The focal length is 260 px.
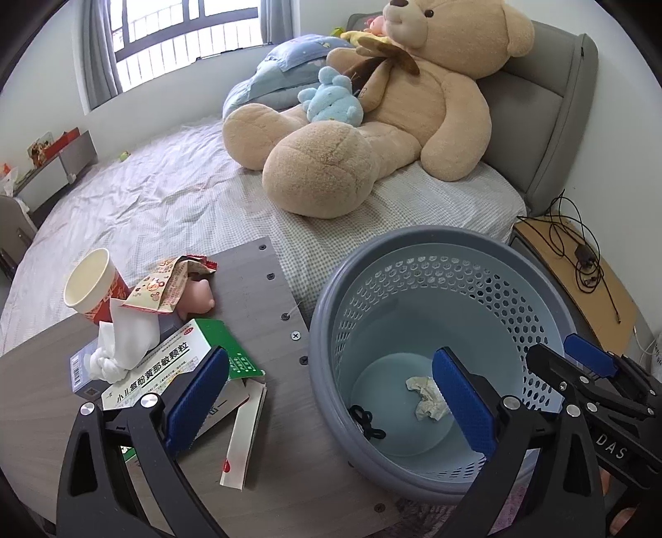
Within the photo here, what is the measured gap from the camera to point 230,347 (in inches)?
6.95

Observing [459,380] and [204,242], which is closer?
[459,380]

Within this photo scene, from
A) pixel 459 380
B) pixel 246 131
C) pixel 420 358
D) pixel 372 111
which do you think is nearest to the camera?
pixel 459 380

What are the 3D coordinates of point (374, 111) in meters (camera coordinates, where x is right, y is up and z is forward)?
(0.127, 0.492, 0.630)

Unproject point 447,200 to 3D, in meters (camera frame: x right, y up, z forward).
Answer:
(0.275, 0.183, 0.537)

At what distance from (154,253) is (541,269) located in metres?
0.905

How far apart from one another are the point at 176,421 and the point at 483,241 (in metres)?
0.299

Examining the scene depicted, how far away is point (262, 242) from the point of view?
0.289m

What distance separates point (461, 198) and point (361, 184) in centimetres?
32.5

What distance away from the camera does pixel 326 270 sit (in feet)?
1.357

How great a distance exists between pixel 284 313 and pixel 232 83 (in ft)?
5.269

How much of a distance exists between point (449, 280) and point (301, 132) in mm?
301

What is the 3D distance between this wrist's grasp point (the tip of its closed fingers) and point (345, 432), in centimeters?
6.1

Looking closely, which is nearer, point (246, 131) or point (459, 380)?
point (459, 380)

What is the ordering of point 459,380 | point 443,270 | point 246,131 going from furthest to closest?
point 246,131, point 443,270, point 459,380

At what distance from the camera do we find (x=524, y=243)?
52.8 cm

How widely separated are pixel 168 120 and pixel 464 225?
166.3cm

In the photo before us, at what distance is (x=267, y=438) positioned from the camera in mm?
157

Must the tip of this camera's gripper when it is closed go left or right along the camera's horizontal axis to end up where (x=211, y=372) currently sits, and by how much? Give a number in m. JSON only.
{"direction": "left", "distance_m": 0.050}

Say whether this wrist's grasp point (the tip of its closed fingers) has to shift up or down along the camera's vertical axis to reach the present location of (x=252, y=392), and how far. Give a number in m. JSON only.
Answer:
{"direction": "down", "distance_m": 0.050}

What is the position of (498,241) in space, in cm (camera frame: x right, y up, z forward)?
(18.8, 4.0, 24.1)

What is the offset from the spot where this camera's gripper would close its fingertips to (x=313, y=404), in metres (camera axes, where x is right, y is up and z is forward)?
(-0.014, -0.061, 0.045)

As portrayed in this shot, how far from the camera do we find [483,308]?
292mm

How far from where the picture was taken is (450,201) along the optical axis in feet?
1.747

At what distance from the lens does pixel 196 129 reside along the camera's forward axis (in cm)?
100.4

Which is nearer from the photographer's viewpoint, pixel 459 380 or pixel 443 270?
pixel 459 380

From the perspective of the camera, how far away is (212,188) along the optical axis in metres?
0.580
